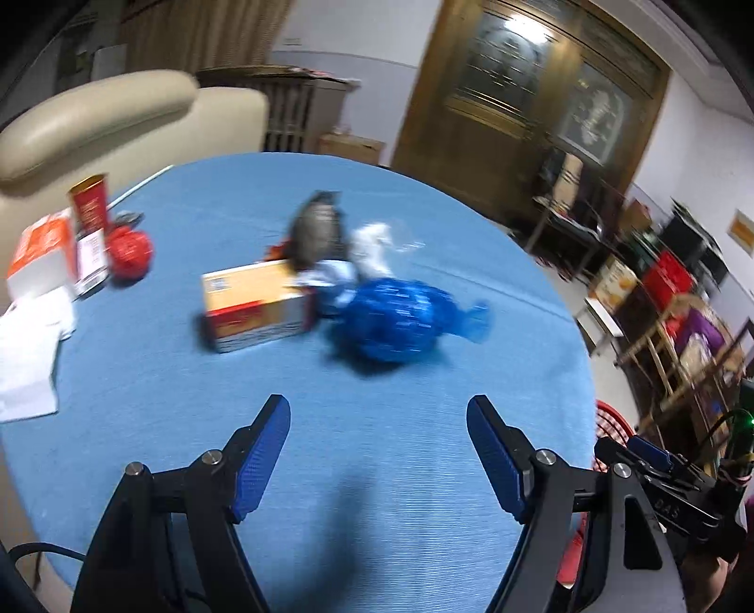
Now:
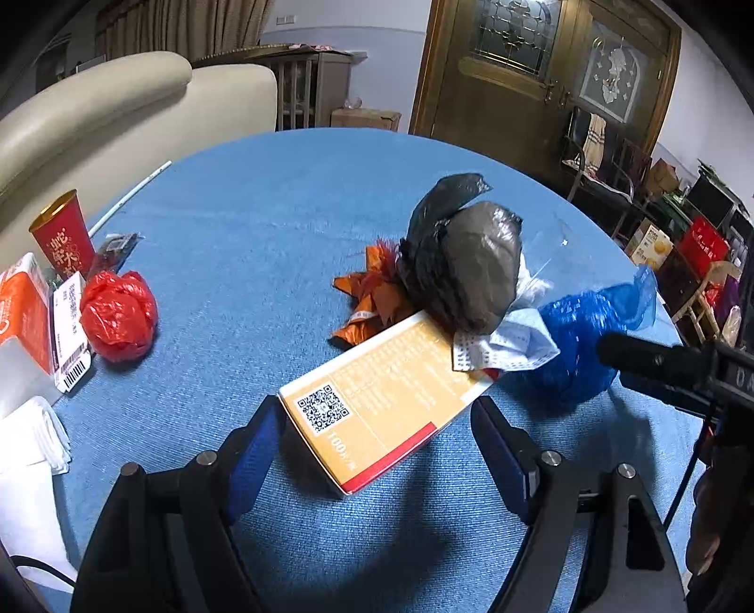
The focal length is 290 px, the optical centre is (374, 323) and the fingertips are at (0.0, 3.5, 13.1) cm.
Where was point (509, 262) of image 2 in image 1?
[322, 231]
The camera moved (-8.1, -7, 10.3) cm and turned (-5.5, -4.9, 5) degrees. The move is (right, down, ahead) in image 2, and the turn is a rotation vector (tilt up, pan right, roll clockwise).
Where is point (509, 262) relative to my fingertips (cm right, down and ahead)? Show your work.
Match in image 1: (322, 231)
Lens distortion: too large to triangulate
Depth ≈ 11.3 cm
Right of the camera ≈ 5.8 cm
Down from the camera ≈ -2.6 cm
From the fingertips = (right, down, depth) − fingertips = (5.8, -2.6, 11.3) − (0.0, 3.5, 13.1) = (5.8, -6.1, -1.8) cm
If I closed now, would that point be between the fingertips? no
